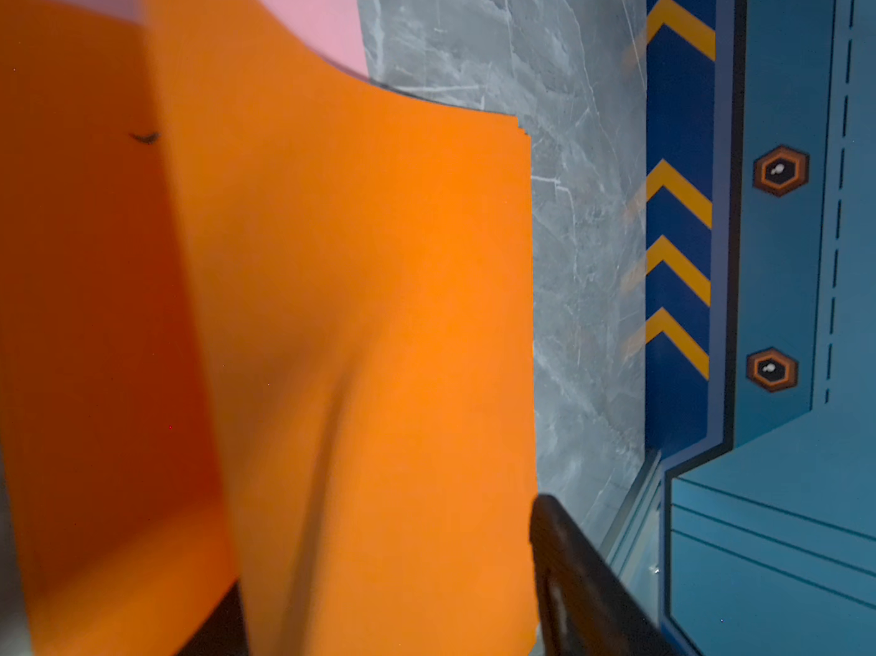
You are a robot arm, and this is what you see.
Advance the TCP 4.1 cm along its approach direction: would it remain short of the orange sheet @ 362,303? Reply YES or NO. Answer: YES.
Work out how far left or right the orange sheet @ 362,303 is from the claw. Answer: Looks like 0.9 in left.
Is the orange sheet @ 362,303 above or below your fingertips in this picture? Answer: The orange sheet @ 362,303 appears above the fingertips in the picture.
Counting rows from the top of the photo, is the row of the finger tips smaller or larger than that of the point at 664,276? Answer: The row number is larger for the finger tips.
